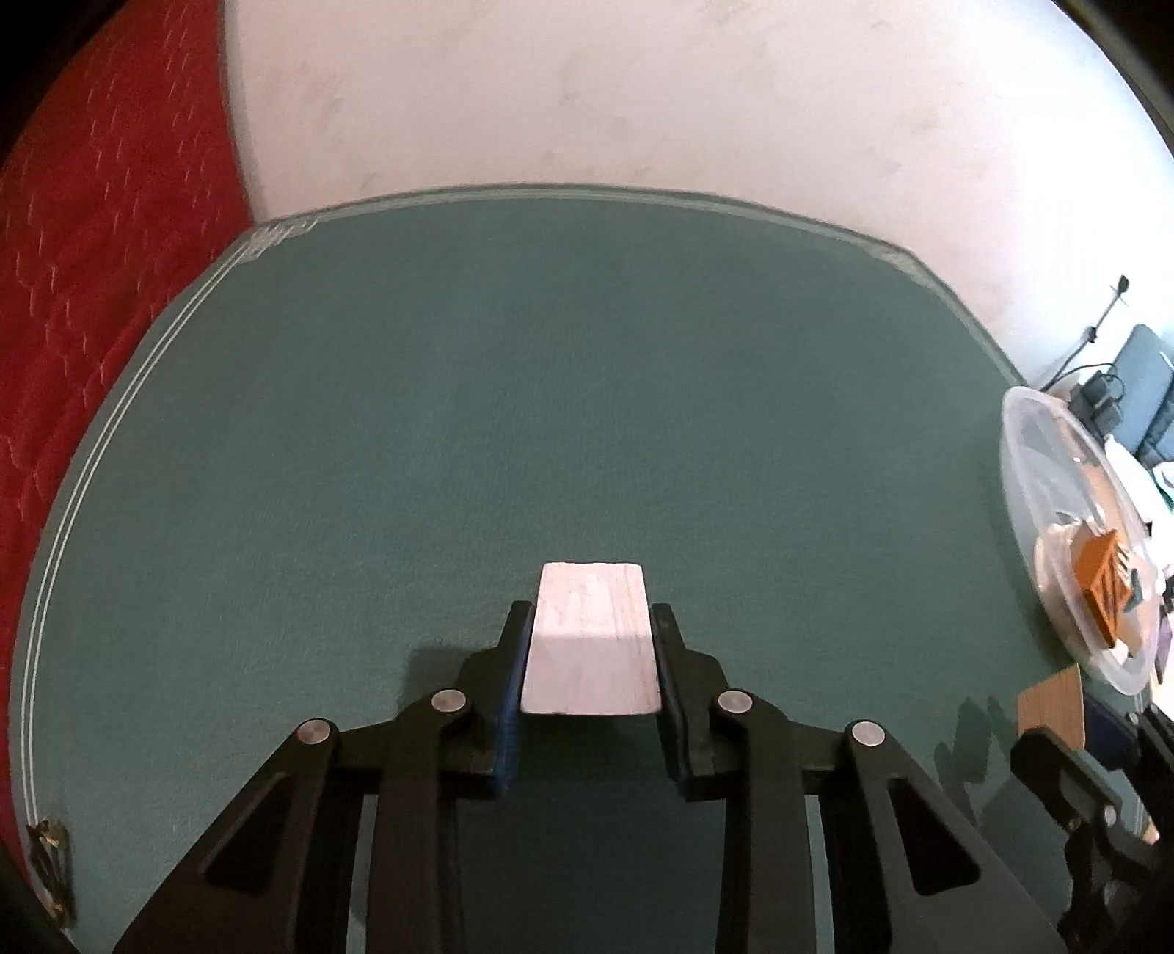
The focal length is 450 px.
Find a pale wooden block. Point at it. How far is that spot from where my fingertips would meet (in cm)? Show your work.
Where the fingertips would meet: pixel (586, 615), depth ~ 13.1 cm
Pale wooden block: pixel (593, 657), depth ~ 9.7 cm
Forward = object depth - fingertip depth = 9.7 - 13.1 = -3.4 cm
Right of the fingertips ~ 0.2 cm
Down from the fingertips ~ 0.1 cm
Distance = sqrt(forward**2 + right**2 + down**2) = sqrt((-3.4)**2 + 0.2**2 + 0.1**2) = 3.4 cm
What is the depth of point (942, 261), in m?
0.396
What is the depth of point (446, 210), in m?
0.310
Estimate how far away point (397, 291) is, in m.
0.238
